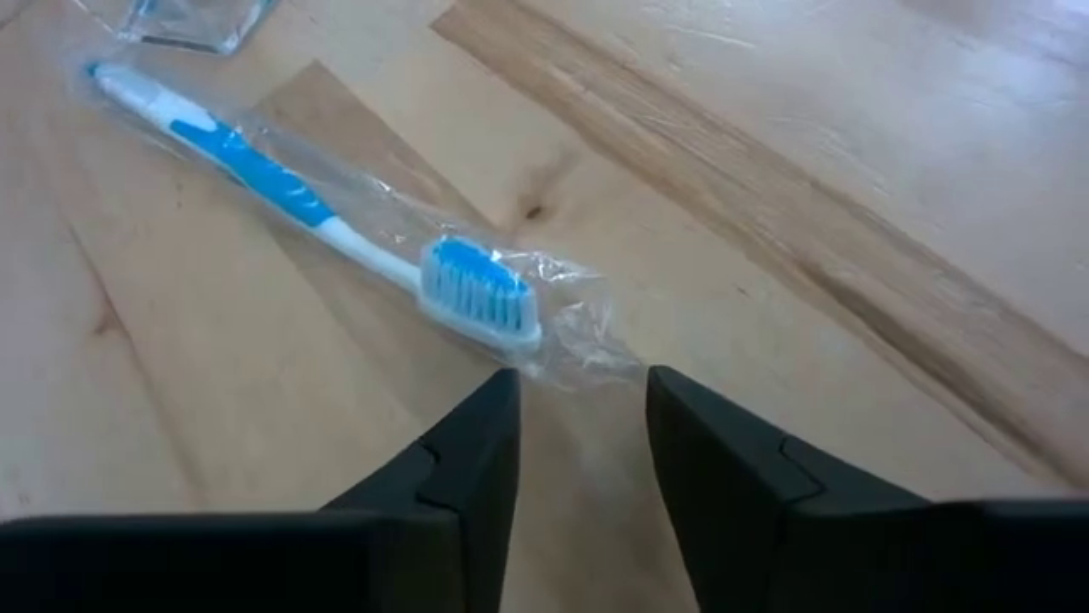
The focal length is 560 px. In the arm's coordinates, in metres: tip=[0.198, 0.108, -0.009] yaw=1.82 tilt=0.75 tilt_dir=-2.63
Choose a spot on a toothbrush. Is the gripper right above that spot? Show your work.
Toothbrush: at (473, 295)
Going straight down, the gripper lands at: (600, 403)
Error right in the image: about -0.024 m
Error up in the image: about 0.022 m
Image right, in the arm's axes = (cos(yaw), sin(yaw)) = (cos(1.82), sin(1.82)) = (-0.247, 0.969)
Image up, in the arm's axes = (-sin(yaw), cos(yaw)) = (-0.969, -0.247)
Move = error right * image right + error up * image up = -0.024 * (-0.247, 0.969) + 0.022 * (-0.969, -0.247) = (-0.015, -0.029) m
New position = tip + move = (0.198, 0.108) + (-0.015, -0.029) = (0.183, 0.079) m
Distance to move = sqrt((-0.015)^2 + (-0.029)^2) = 0.033 m
Lined up (within 0.02 m)? 0.033 >= 0.02, so no
